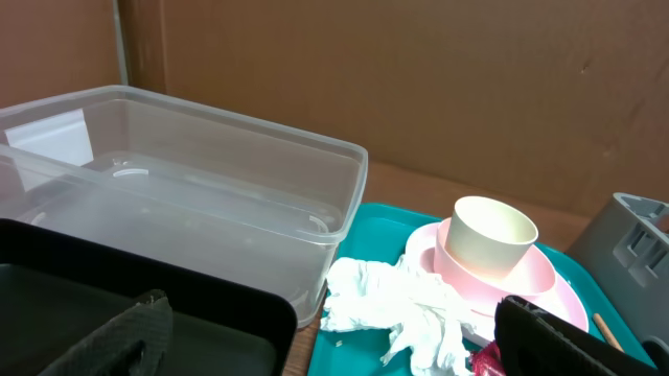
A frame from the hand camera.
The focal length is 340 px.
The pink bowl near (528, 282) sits twenty-nine centimetres from the gripper's fingertips.
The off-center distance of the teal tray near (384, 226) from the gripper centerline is six centimetres to the right.
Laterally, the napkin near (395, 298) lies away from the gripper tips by five centimetres to the right.
